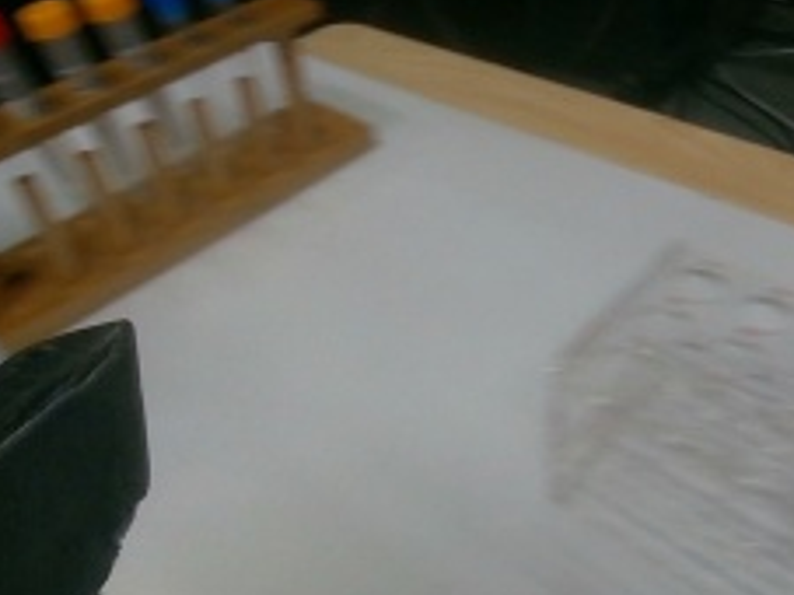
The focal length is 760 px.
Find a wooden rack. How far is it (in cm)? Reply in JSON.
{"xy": [33, 285], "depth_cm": 37.7}
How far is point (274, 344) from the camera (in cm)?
35.4
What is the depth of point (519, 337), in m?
0.345
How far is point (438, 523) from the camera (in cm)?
27.8
